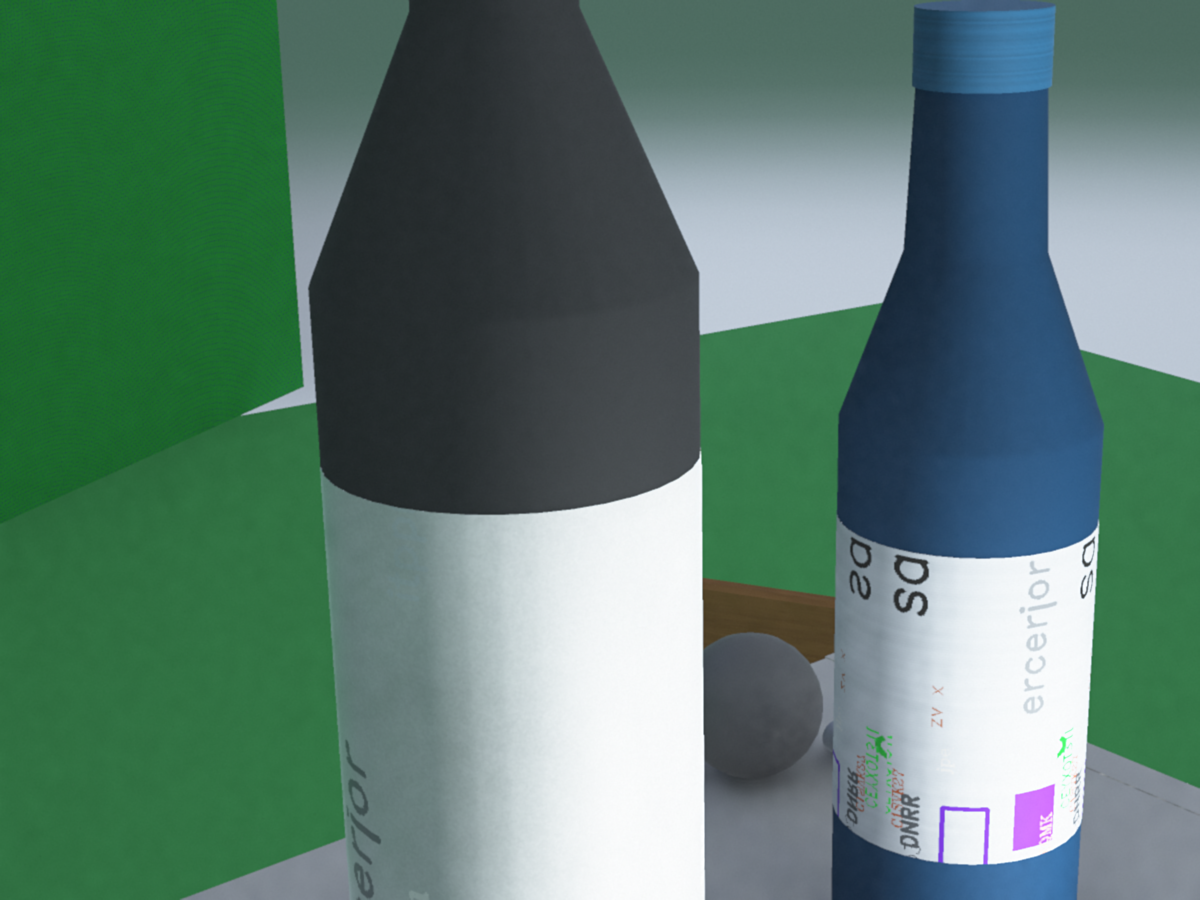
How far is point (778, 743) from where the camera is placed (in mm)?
557

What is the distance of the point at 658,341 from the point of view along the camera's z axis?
358mm

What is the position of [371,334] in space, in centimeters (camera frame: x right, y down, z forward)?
(-4.1, -2.1, 35.1)

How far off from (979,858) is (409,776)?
5.76 inches

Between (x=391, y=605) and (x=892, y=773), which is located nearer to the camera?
(x=391, y=605)

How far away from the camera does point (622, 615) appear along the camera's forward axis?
1.202ft

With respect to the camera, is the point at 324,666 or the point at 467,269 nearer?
the point at 467,269

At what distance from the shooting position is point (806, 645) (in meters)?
1.916

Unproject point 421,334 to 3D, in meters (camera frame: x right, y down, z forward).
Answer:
(-0.032, -0.021, 0.346)

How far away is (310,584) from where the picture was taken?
4324 millimetres

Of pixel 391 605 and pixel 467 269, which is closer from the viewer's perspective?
pixel 467 269

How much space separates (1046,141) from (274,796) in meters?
3.085

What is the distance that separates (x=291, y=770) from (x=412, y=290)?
10.516 feet

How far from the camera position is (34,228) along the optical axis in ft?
15.623

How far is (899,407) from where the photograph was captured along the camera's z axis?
42.6cm

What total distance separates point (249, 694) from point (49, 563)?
37.74 inches

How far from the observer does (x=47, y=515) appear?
481.8 centimetres

